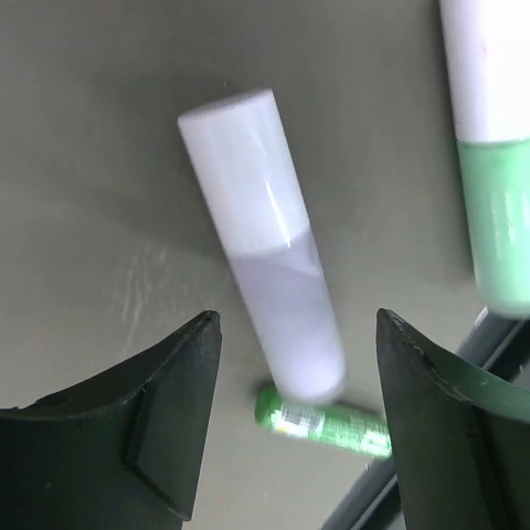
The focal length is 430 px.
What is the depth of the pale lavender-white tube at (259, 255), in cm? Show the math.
True size ≈ 3.0 cm
Opposite edges: (230, 264), (313, 239)
Size in pixels = √((313 - 230)² + (264 - 239)²) = 87 px
Depth = focal length × true size / size in pixels = 430 × 3.0 / 87 = 14.8 cm
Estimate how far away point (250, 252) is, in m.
0.14
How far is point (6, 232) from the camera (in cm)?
15.2
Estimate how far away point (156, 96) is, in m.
0.14
